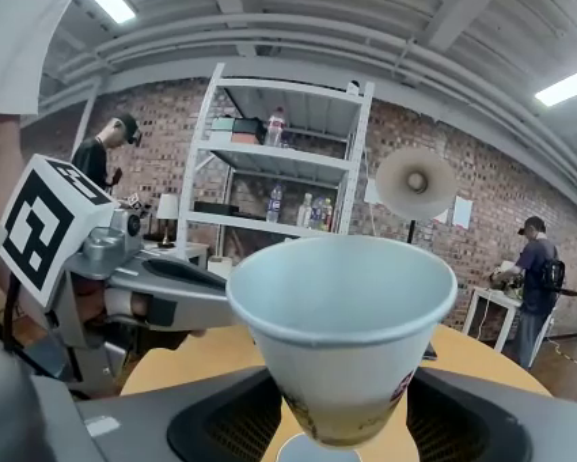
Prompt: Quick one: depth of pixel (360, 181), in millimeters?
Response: Estimated at 1677 millimeters.

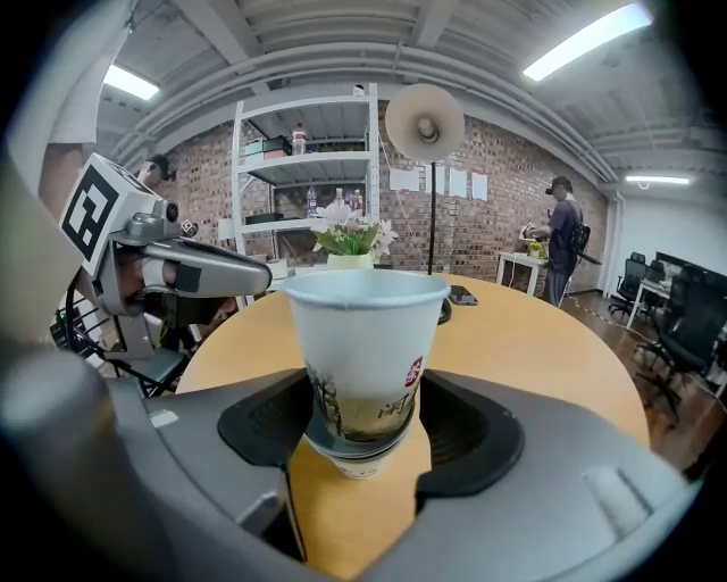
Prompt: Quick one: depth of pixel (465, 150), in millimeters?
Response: Estimated at 1378 millimeters.

